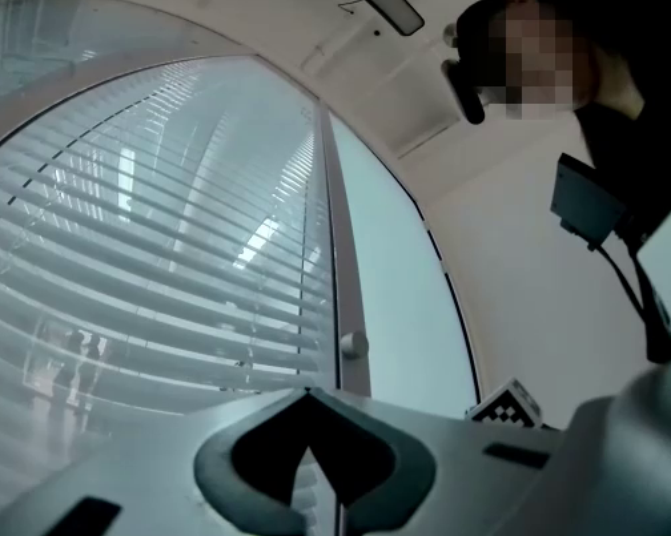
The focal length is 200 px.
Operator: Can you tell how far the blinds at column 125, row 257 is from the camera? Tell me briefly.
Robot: The range from the camera to the blinds at column 125, row 257 is 4.4 in.
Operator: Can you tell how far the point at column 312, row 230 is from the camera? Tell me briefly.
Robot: The range from the camera to the point at column 312, row 230 is 10.9 in.
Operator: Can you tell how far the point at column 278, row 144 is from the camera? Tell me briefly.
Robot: The range from the camera to the point at column 278, row 144 is 13.6 in.
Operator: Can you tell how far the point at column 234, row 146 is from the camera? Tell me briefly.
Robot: The range from the camera to the point at column 234, row 146 is 10.0 in.
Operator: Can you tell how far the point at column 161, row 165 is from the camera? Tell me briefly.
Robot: The range from the camera to the point at column 161, row 165 is 6.0 in.
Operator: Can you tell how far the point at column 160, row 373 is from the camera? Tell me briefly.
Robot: The range from the camera to the point at column 160, row 373 is 4.1 in.
